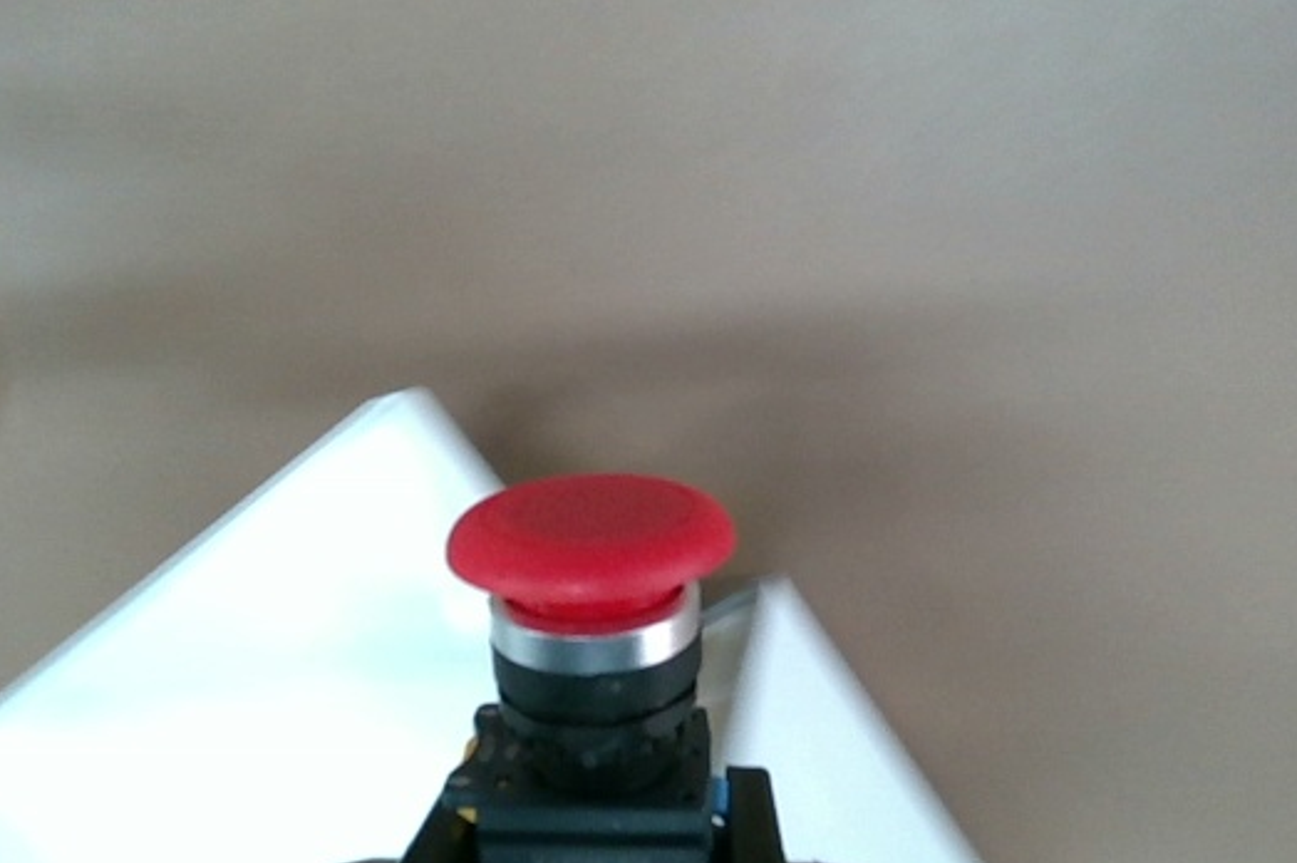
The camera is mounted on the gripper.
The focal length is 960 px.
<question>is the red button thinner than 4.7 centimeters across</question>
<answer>yes</answer>
